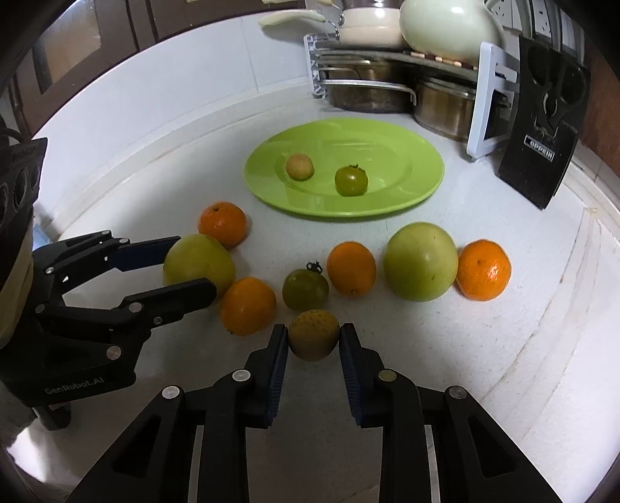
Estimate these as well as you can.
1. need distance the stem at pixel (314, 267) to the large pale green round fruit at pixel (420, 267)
0.064 meters
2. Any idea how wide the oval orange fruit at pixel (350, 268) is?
0.030 meters
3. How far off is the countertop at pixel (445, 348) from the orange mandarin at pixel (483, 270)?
0.054 meters
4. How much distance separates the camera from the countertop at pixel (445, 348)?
0.126 meters
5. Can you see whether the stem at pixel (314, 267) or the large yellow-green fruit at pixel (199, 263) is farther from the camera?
The stem
